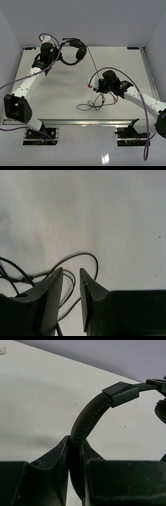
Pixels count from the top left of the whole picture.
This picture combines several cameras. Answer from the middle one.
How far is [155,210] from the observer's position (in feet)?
1.149

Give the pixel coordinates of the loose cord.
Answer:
(85, 253)

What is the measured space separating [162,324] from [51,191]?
24.9cm

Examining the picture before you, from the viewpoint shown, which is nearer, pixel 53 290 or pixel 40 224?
pixel 53 290

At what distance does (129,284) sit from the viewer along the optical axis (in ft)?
1.211

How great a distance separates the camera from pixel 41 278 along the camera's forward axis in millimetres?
259

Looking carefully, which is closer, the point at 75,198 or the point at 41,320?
the point at 41,320

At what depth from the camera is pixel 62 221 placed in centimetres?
25.4

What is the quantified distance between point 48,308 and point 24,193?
207mm

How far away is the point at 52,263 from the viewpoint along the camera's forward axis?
10.33 inches

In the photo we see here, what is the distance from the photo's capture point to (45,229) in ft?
0.798

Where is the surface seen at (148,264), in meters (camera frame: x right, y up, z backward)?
(0.184, -0.032, -0.385)

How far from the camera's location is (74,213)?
0.261 meters

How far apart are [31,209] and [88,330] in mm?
211

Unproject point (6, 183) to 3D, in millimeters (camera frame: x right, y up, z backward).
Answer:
(-118, 107, -203)

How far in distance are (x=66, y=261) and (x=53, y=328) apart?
187mm

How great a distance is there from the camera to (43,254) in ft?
0.823

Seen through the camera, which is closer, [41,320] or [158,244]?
[41,320]
